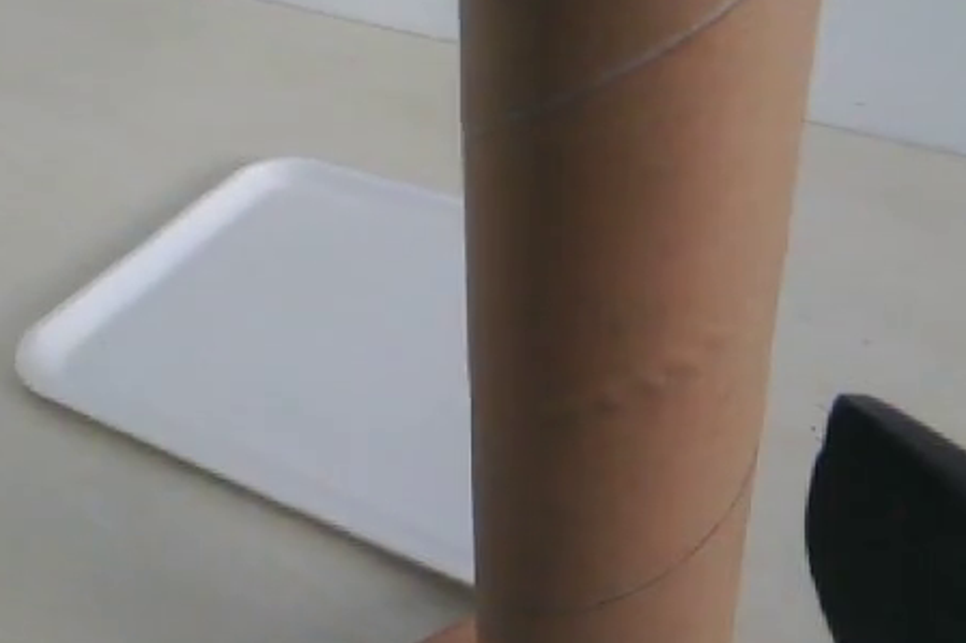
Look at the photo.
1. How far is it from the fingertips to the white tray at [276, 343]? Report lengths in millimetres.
339
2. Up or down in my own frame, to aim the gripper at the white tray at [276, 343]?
down
